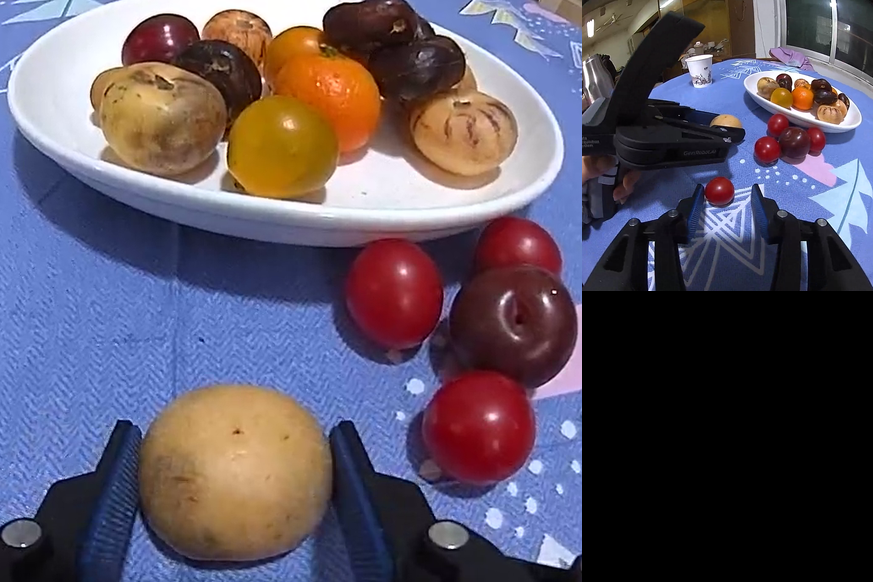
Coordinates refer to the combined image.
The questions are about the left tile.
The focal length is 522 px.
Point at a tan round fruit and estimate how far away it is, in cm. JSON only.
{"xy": [236, 471], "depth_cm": 9.9}
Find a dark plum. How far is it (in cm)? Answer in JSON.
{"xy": [511, 322], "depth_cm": 12.8}
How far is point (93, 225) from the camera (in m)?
0.186
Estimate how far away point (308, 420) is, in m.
0.112
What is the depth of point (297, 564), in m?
0.114
